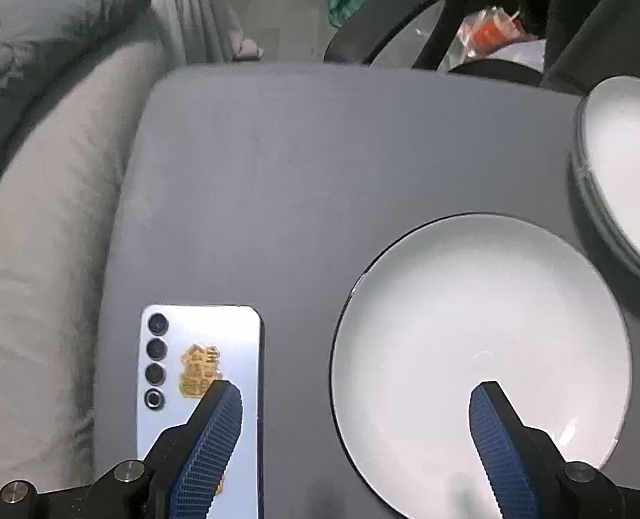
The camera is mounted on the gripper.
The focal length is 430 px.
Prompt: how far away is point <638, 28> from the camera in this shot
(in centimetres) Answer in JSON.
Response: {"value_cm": 35.2}

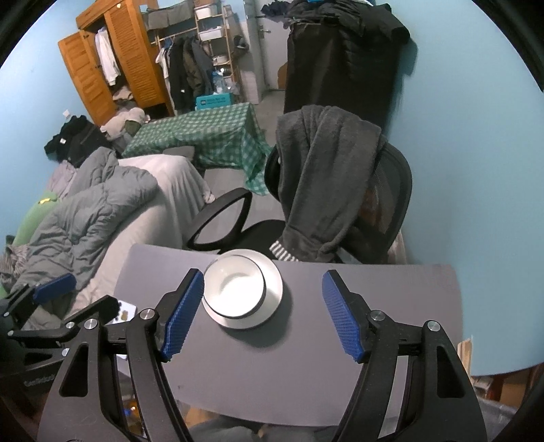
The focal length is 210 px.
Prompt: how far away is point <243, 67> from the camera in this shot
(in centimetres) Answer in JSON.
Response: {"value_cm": 174.4}

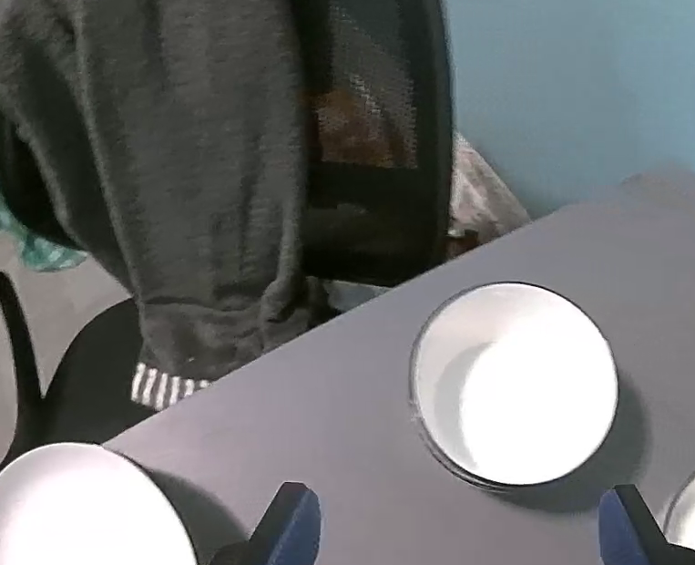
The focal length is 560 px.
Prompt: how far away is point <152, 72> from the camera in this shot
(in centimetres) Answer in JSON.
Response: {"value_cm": 39.4}

